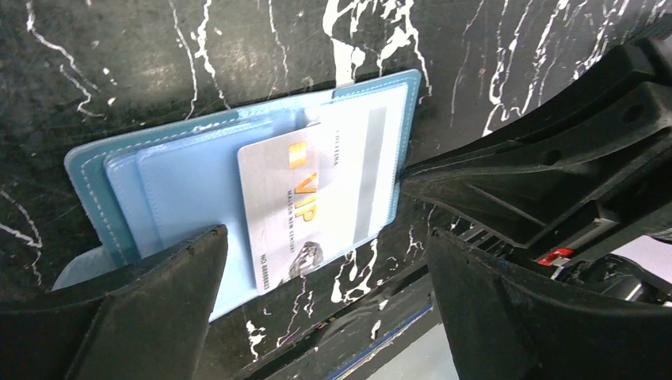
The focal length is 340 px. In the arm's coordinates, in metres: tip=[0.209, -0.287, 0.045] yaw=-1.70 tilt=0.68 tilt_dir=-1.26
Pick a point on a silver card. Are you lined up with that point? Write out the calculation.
Silver card: at (305, 206)
Going straight down, the gripper lands at: (291, 203)
Gap right in the picture ≈ 0.008 m
Gap up in the picture ≈ -0.005 m
Picture right, in the arm's axes = (cos(yaw), sin(yaw)) = (cos(-1.70), sin(-1.70)) = (-0.129, -0.992)
Picture up, in the arm's axes = (-sin(yaw), cos(yaw)) = (0.992, -0.129)
Move = gap right × picture right + gap up × picture up = 0.008 × (-0.129, -0.992) + (-0.005) × (0.992, -0.129) = (-0.006, -0.007) m
New position = tip + move = (0.209, -0.287) + (-0.006, -0.007) = (0.203, -0.294) m
Length of the move = √((-0.006)² + (-0.007)²) = 0.009 m
Lined up (within 0.02 m)? 0.009 < 0.02, so yes
